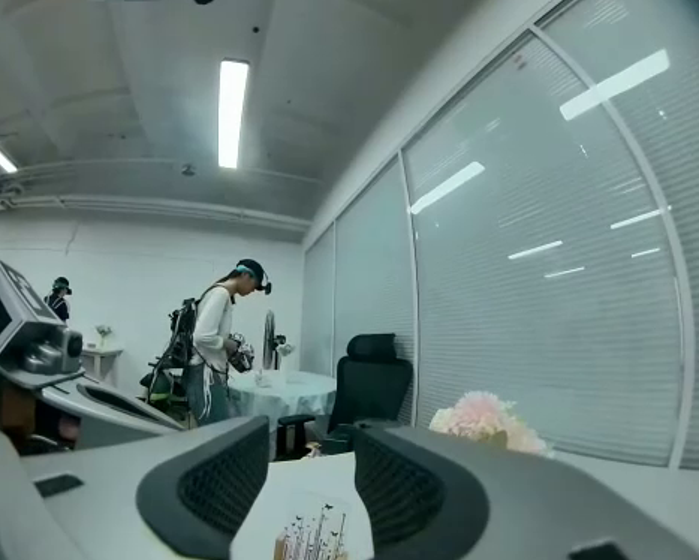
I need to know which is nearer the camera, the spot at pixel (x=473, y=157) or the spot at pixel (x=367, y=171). spot at pixel (x=473, y=157)
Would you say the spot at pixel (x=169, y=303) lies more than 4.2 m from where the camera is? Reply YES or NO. NO
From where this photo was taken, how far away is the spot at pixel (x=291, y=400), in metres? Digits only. 1.23
